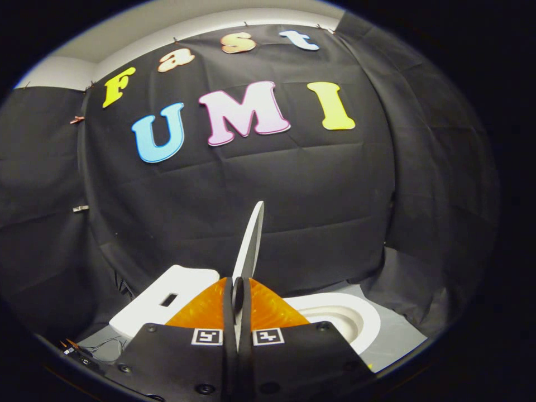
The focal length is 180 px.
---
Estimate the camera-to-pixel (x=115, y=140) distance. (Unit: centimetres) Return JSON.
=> {"value_cm": 69.9}
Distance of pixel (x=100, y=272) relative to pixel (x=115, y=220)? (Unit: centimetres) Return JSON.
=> {"value_cm": 42.7}
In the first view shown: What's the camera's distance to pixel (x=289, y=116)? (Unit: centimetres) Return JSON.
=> {"value_cm": 69.4}
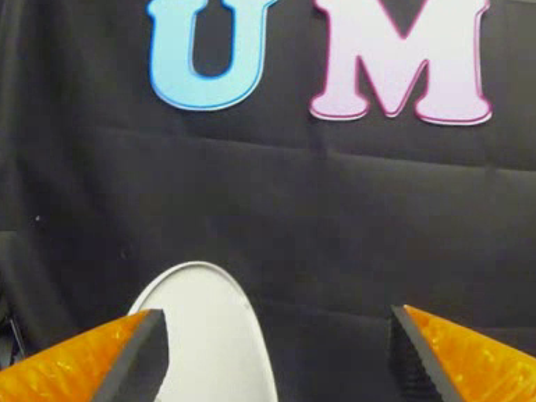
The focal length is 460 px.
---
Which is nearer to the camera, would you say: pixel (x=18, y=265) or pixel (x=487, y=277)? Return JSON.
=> {"value": "pixel (x=487, y=277)"}
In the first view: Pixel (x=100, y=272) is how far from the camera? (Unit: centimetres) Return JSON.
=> {"value_cm": 68.7}
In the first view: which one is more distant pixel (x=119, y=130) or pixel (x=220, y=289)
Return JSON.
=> {"value": "pixel (x=119, y=130)"}
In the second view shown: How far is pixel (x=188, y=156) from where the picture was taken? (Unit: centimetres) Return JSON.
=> {"value_cm": 95.9}
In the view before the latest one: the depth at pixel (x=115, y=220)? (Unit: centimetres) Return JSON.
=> {"value_cm": 75.7}
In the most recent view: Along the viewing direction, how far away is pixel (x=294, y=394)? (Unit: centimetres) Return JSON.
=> {"value_cm": 98.4}
